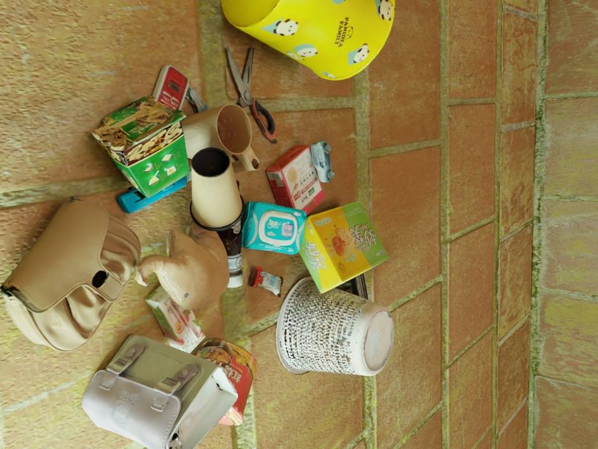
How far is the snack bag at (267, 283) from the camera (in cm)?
117.8
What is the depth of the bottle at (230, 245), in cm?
105.5
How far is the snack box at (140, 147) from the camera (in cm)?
86.5
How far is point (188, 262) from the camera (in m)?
0.888
